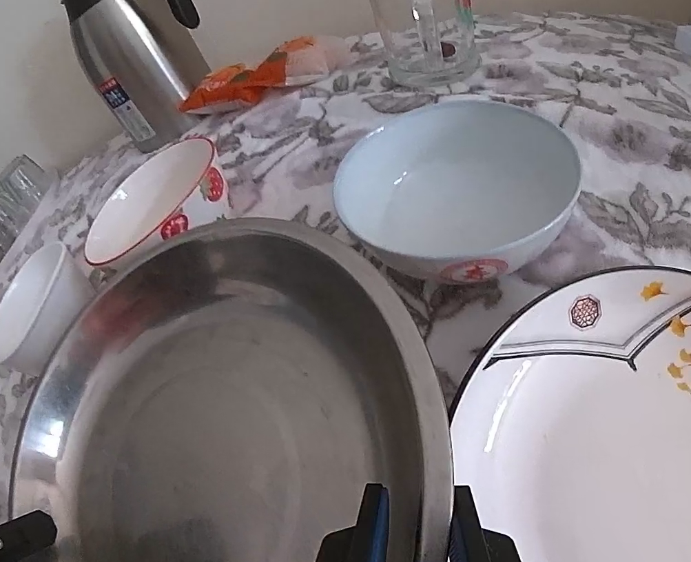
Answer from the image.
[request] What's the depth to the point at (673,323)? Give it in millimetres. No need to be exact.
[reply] 145
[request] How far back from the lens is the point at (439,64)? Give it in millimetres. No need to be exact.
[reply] 324
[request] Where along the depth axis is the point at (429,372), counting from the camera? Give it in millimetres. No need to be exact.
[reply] 119
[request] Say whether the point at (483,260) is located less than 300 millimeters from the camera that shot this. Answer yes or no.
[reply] Yes
